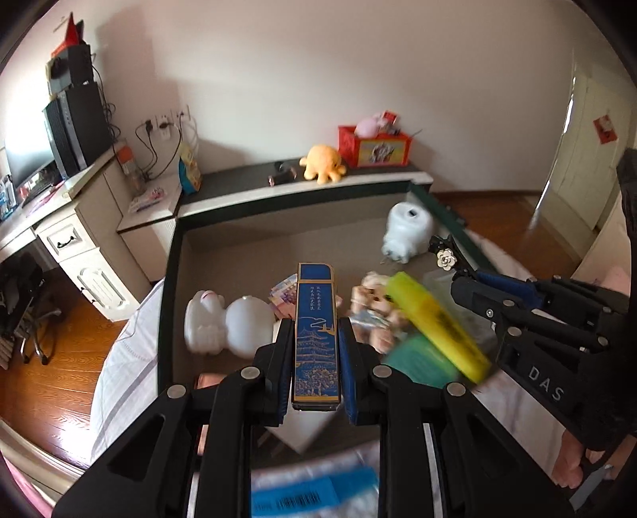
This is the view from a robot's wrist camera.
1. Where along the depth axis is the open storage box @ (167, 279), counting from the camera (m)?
0.178 m.
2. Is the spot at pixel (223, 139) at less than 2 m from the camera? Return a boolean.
True
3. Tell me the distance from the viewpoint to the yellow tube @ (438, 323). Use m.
0.149 m.
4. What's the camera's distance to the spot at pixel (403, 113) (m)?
1.142 m.
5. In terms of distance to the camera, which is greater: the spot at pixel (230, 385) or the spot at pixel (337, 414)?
The spot at pixel (337, 414).
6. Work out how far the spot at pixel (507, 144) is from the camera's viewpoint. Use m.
1.398 m.
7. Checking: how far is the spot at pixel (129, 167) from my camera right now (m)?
0.842 m.
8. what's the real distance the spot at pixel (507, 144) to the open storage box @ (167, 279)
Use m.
2.380 m.
